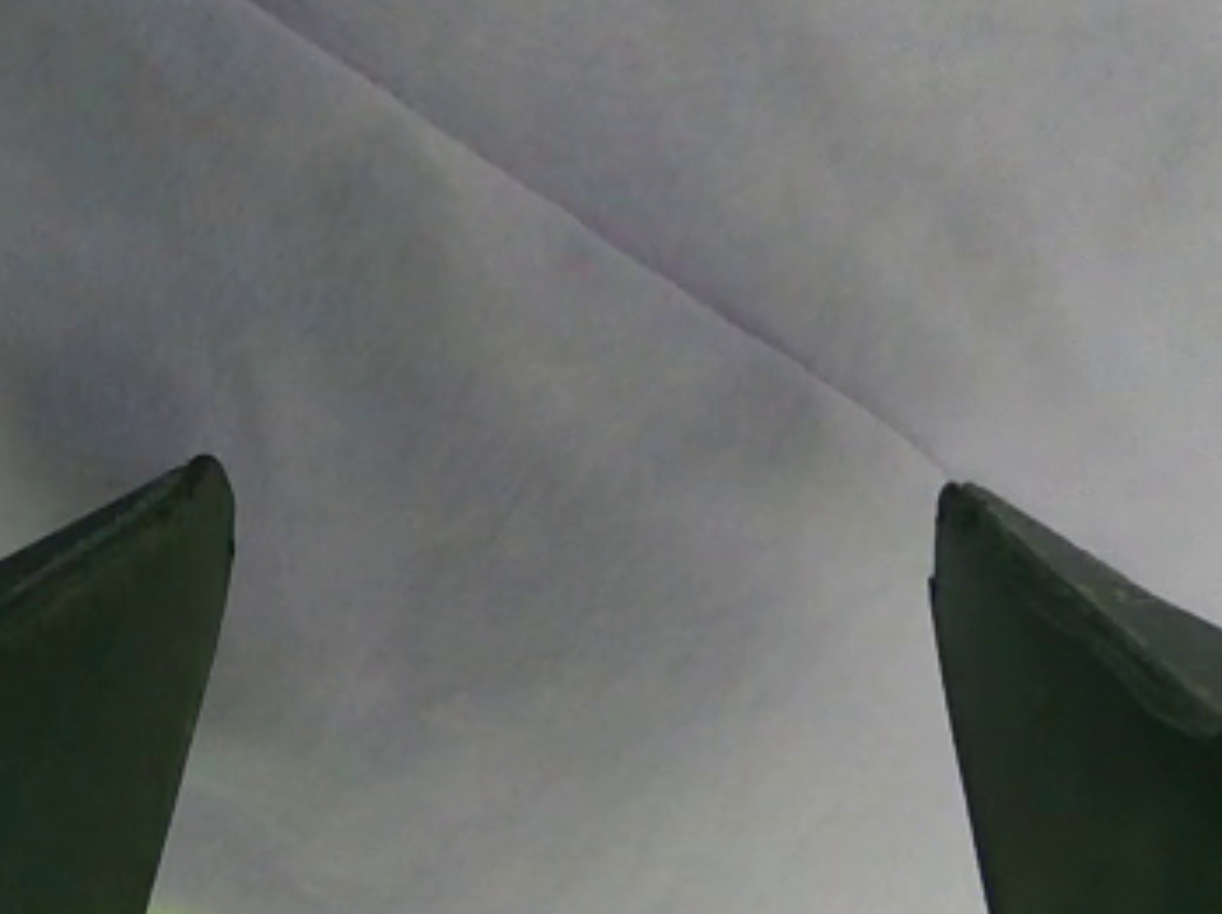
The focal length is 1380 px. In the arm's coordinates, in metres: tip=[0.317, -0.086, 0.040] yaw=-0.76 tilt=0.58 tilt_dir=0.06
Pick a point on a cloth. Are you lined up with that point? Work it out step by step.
Cloth: pixel (625, 40)
Spot straight below the gripper: (490, 385)
Error right in the image ≈ 0.018 m
Error up in the image ≈ 0.043 m
Image right, in the arm's axes = (cos(yaw), sin(yaw)) = (cos(-0.76), sin(-0.76)) = (0.725, -0.689)
Image up, in the arm's axes = (-sin(yaw), cos(yaw)) = (0.689, 0.725)
Move = error right × image right + error up × image up = 0.018 × (0.725, -0.689) + 0.043 × (0.689, 0.725) = (0.043, 0.019) m
Goal = tip + move = (0.317, -0.086) + (0.043, 0.019) = (0.360, -0.067) m
Distance to move = √(0.043² + 0.019²) = 0.047 m
Lined up (within 0.02 m)? 0.047 ≥ 0.02, so no
